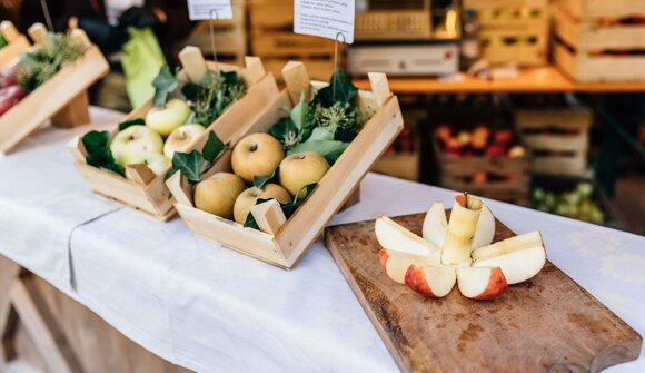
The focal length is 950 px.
[request] the green apple at (255, 196) vs the surface at (40, 162), which is further away
[reply] the surface at (40, 162)
[request] camera to the apple slice at (514, 256) distance pls
[reply] 1.08 meters
[request] Estimate the distance between the camera and the green leaf at (321, 148).
[reply] 1.25 meters
[request] Is the surface at (98, 252) nearer the camera than the surface at (463, 295), or is it the reverse?
[reply] the surface at (463, 295)
[request] Verify: the wooden crate at (319, 200) has smaller depth from the camera than the surface at (210, 5).
[reply] yes
[request] What is the Euclidean distance between the wooden crate at (319, 200) and the green apple at (255, 196)?
[reply] 0.08 meters
